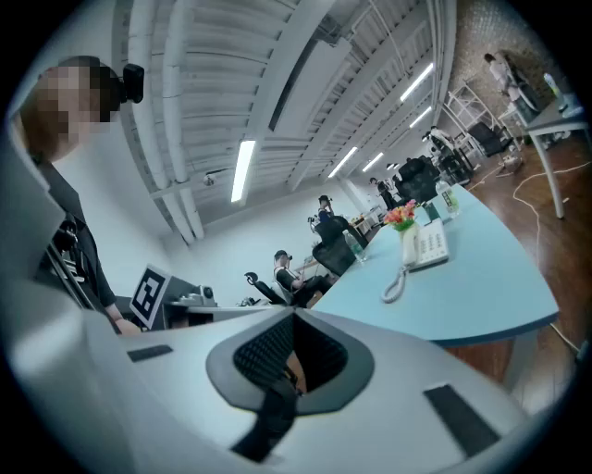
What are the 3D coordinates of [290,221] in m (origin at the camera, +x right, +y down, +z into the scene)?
(-0.139, -0.363, 3.552)

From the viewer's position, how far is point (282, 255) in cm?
208.1

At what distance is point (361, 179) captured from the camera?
4.615 meters

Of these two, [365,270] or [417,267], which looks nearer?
[417,267]

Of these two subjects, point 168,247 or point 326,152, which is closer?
point 168,247

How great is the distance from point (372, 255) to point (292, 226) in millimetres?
2801

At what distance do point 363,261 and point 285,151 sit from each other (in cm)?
281.7

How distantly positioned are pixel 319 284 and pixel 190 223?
250.1cm

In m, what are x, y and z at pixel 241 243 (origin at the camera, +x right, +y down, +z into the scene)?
(-1.174, 0.154, 2.895)

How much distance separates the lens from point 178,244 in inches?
91.77

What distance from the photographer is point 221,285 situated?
2.432 meters

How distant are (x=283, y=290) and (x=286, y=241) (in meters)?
1.635

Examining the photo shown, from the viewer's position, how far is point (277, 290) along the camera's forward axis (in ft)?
5.919

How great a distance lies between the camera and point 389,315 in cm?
31.1

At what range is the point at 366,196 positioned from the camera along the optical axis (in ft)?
14.678

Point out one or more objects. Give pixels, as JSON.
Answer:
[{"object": "phone", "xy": [428, 246]}]

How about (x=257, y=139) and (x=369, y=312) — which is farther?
(x=257, y=139)

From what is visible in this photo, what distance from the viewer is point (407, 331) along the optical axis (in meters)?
0.224
